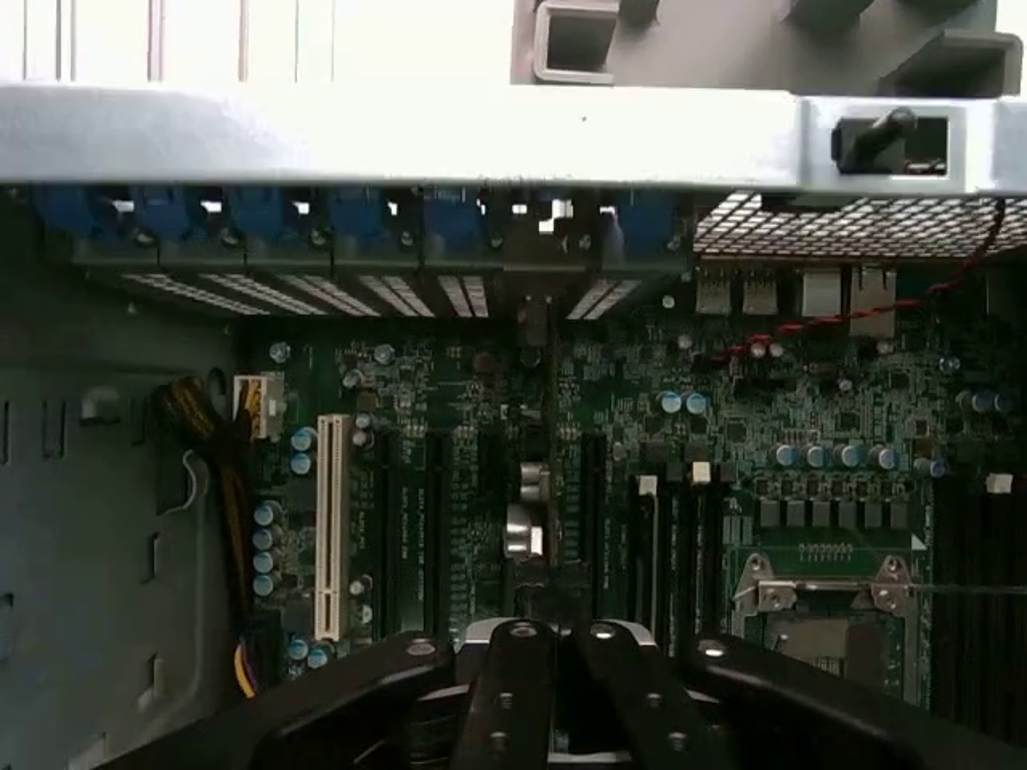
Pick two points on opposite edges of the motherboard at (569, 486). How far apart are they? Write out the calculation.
True size ≈ 30.2 cm
Edge pixels: (256, 476), (1003, 500)
Apparent size = √((1003 − 256)² + (500 − 476)²) = 747 px
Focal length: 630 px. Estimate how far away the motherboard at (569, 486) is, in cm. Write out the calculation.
Depth = focal length × true size / apparent size = 630 × 30.2 / 747 = 25.5 cm
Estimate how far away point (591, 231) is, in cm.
14.6
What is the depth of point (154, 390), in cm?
19.3
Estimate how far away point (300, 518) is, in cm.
25.2
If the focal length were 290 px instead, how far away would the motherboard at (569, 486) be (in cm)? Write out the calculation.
Depth = focal length × true size / apparent size = 290 × 30.2 / 747 = 11.7 cm
